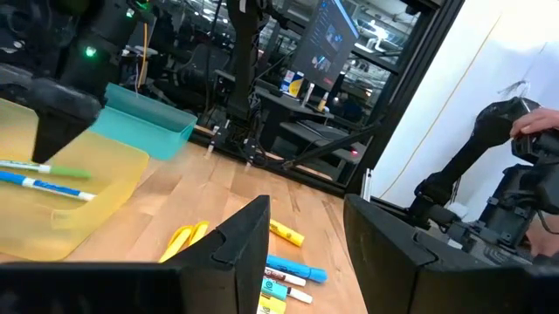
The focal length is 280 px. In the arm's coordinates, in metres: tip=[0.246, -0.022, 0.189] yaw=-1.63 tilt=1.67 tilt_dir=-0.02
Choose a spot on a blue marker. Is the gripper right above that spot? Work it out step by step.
Blue marker: pixel (9, 177)
Going straight down, the gripper lands: below the picture
Offset right in the picture ≈ -0.286 m
Offset up in the picture ≈ 0.219 m
Picture right, in the arm's axes = (cos(yaw), sin(yaw)) = (cos(-1.63), sin(-1.63)) = (-0.059, -0.998)
Picture up, in the arm's axes = (-sin(yaw), cos(yaw)) = (0.998, -0.059)
Move = offset right * picture right + offset up * picture up = -0.286 * (-0.059, -0.998) + 0.219 * (0.998, -0.059) = (0.235, 0.273) m
Target = tip + move = (0.246, -0.022) + (0.235, 0.273) = (0.481, 0.251) m
Distance to move = sqrt(0.235^2 + 0.273^2) = 0.360 m
Lined up (within 0.02 m)? 0.360 >= 0.02, so no
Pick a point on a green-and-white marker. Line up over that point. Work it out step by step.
Green-and-white marker: pixel (55, 170)
Going straight down, the gripper lands: below the picture
Offset right in the picture ≈ -0.268 m
Offset up in the picture ≈ 0.266 m
Picture right, in the arm's axes = (cos(yaw), sin(yaw)) = (cos(-1.63), sin(-1.63)) = (-0.059, -0.998)
Picture up, in the arm's axes = (-sin(yaw), cos(yaw)) = (0.998, -0.059)
Move = offset right * picture right + offset up * picture up = -0.268 * (-0.059, -0.998) + 0.266 * (0.998, -0.059) = (0.281, 0.252) m
Target = tip + move = (0.246, -0.022) + (0.281, 0.252) = (0.527, 0.230) m
Distance to move = sqrt(0.281^2 + 0.252^2) = 0.377 m
Lined up already (within 0.02 m)? 0.377 >= 0.02, so no
